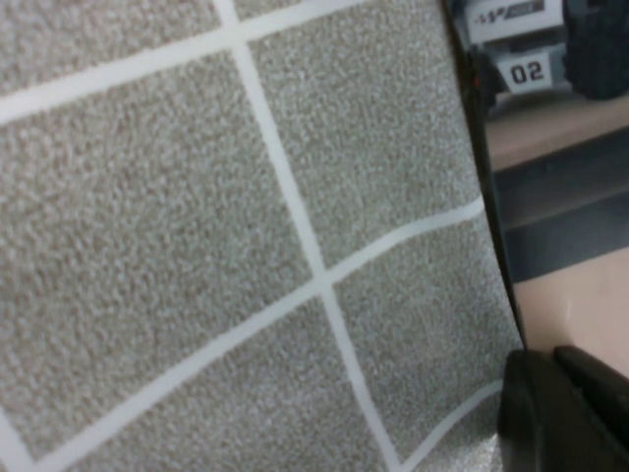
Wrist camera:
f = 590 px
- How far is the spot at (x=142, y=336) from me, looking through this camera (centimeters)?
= 7.6
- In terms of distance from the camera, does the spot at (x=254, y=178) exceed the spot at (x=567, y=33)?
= nope
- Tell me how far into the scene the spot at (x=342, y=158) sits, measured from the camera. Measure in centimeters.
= 9.2
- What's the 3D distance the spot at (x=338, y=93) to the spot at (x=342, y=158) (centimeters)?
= 1.0
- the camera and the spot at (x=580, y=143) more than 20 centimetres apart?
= nope
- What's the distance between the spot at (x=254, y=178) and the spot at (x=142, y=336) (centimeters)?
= 2.6
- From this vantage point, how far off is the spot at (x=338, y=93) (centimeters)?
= 9.1
